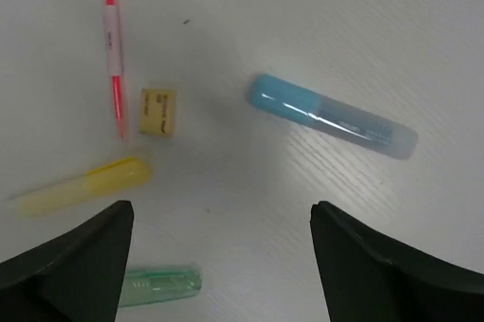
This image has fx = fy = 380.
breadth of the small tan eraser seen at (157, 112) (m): 0.024
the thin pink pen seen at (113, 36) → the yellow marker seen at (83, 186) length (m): 0.110
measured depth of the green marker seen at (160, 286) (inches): 11.2
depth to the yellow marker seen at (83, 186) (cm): 27.4
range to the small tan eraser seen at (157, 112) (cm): 26.1
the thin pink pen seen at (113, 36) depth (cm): 26.6
